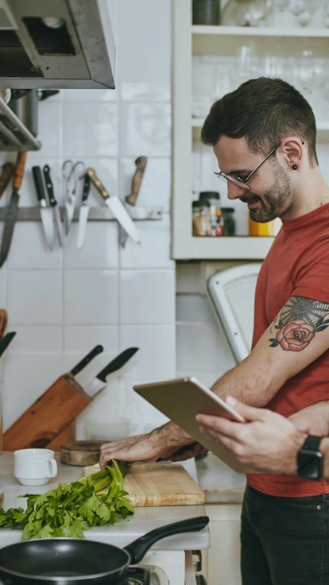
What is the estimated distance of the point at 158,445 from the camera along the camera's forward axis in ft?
4.51

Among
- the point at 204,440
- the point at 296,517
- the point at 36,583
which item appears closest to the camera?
the point at 36,583

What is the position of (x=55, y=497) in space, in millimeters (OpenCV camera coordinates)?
(-182, 342, 1109)

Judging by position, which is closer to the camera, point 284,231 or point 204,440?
point 204,440

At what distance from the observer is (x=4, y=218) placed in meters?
2.02

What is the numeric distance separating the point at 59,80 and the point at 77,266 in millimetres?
938

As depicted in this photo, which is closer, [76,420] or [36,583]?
[36,583]

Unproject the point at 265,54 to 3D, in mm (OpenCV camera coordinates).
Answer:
(320, -757, 2121)

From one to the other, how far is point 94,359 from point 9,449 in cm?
37

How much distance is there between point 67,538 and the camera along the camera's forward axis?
3.02 ft

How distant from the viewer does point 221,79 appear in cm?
210

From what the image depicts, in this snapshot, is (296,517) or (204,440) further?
(296,517)

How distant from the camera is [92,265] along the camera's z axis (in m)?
2.05

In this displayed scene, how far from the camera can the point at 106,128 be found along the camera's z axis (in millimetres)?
2059

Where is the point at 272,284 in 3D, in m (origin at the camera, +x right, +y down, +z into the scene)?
(0.23, -0.02, 1.42)

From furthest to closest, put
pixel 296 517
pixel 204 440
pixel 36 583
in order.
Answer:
pixel 296 517
pixel 204 440
pixel 36 583

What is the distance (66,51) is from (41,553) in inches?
29.1

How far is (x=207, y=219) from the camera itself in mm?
2023

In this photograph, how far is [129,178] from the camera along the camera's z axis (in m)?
2.06

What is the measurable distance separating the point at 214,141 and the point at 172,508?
0.76 meters

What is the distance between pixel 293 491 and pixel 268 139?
70 cm

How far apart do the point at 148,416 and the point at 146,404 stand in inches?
1.5

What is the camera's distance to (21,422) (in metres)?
1.86
